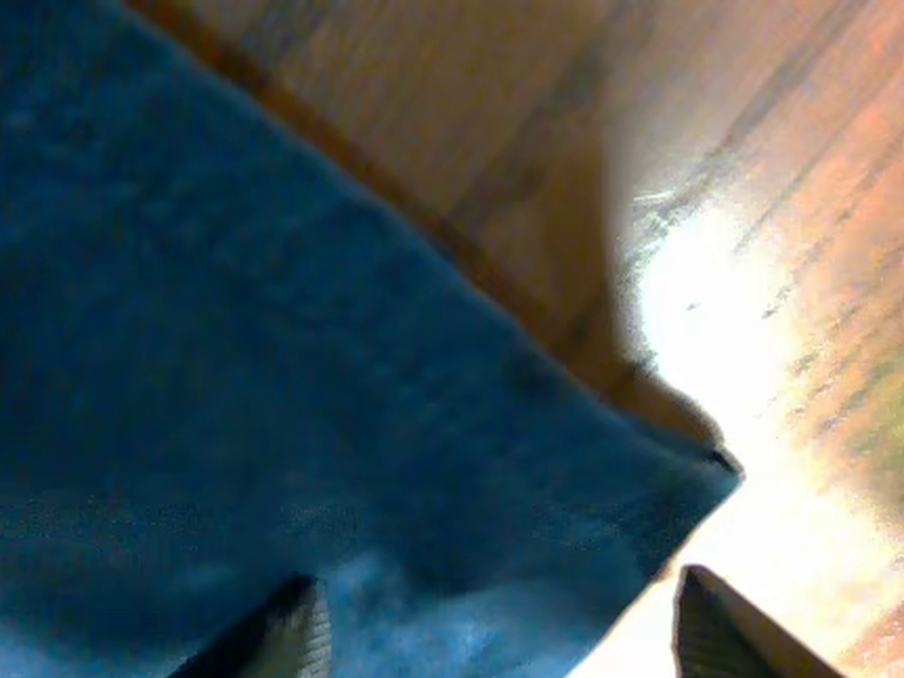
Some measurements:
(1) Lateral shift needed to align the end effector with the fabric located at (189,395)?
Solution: left 32 mm
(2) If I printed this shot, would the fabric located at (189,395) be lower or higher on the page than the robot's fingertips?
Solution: higher
